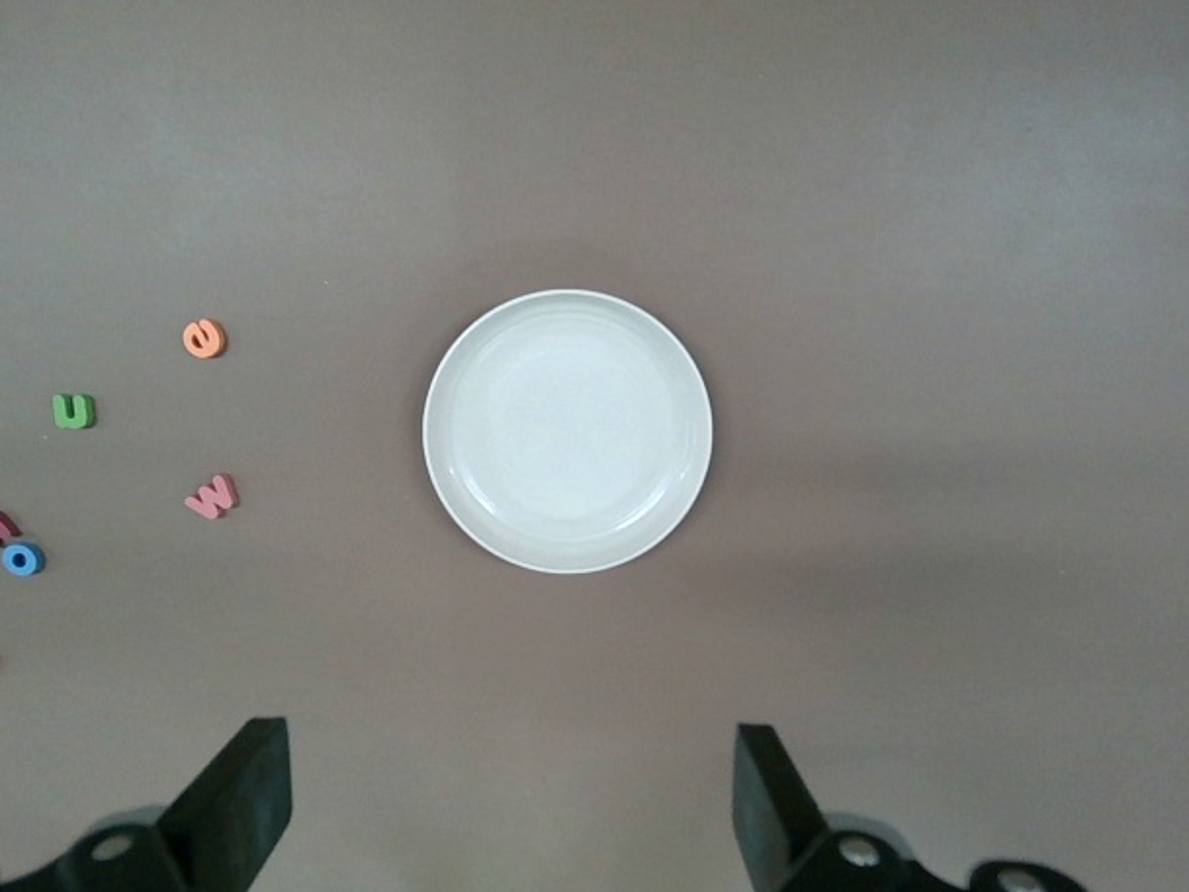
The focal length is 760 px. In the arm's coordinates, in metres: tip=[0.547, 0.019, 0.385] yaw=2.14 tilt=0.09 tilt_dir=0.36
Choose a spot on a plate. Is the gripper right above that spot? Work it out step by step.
Plate: at (566, 407)
Going straight down, the gripper lands at: (557, 439)
Gap right in the image ≈ 0.007 m
Gap up in the image ≈ 0.022 m
Image right, in the arm's axes = (cos(yaw), sin(yaw)) = (cos(2.14), sin(2.14)) = (-0.539, 0.842)
Image up, in the arm's axes = (-sin(yaw), cos(yaw)) = (-0.842, -0.539)
Move = gap right × image right + gap up × image up = 0.007 × (-0.539, 0.842) + 0.022 × (-0.842, -0.539) = (-0.022, -0.006) m
Goal = tip + move = (0.547, 0.019) + (-0.022, -0.006) = (0.525, 0.013) m
Distance to move = √((-0.022)² + (-0.006)²) = 0.023 m
Lined up (within 0.02 m)? 0.023 ≥ 0.02, so no
